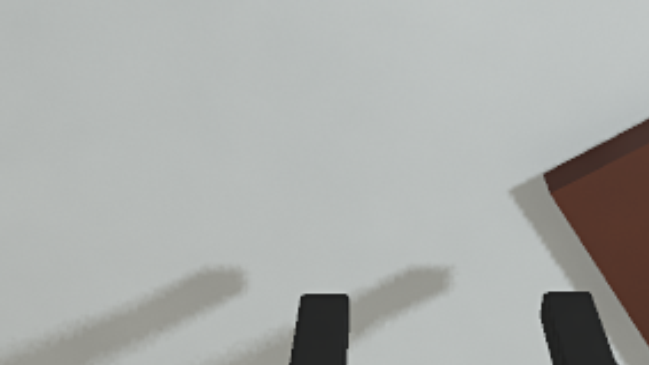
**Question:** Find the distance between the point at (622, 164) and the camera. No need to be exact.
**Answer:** Roughly 0.14 metres.

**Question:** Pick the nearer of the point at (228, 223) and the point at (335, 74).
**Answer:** the point at (335, 74)

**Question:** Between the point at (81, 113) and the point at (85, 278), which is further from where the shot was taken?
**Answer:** Looks like the point at (85, 278).

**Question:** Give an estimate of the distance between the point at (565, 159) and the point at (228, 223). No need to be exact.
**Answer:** I'd say 0.08 metres.

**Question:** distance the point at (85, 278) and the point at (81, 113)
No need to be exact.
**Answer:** About 0.05 metres apart.

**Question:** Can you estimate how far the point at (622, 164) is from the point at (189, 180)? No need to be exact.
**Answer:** Straight line: 0.09 metres.

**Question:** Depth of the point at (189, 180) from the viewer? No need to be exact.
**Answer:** The point at (189, 180) sits about 0.16 metres away.

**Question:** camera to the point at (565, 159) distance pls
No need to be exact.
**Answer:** About 0.15 metres from the camera.

